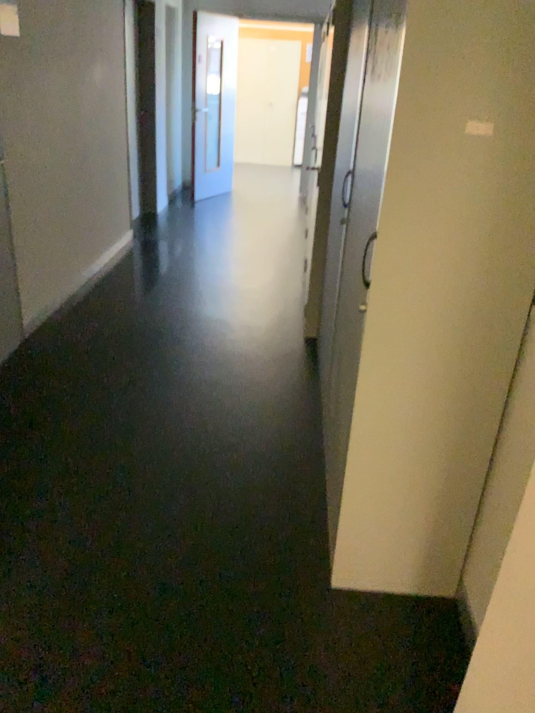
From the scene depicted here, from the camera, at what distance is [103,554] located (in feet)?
6.69

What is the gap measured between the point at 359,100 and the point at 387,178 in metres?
0.81

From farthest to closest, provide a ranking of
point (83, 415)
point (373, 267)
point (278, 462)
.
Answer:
1. point (83, 415)
2. point (278, 462)
3. point (373, 267)

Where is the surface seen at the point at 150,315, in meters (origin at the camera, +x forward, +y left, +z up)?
(3.93, 0.76, 0.22)

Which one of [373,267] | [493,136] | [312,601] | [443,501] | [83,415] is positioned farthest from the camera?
[83,415]

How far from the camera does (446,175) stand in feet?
4.52

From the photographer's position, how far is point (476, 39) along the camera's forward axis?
1.27 m

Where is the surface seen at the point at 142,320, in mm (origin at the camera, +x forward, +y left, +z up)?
(3855, 800, 183)

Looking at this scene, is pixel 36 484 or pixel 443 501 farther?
pixel 36 484

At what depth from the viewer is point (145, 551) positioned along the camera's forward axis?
2.05 metres

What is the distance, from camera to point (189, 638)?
1743mm

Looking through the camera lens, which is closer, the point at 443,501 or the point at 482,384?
the point at 482,384

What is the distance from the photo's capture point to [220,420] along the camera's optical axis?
2.82m

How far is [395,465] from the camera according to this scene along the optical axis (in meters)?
1.73

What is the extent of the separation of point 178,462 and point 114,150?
10.5 feet

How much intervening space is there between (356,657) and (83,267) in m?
3.37

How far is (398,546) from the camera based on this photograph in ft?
6.07

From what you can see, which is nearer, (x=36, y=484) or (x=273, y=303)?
(x=36, y=484)

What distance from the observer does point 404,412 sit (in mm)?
1640

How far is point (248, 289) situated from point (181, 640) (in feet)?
9.79

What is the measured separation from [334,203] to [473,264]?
1635 mm

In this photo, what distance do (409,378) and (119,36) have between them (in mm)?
4242

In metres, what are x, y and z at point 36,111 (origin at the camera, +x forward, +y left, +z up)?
(3.30, 1.27, 1.31)
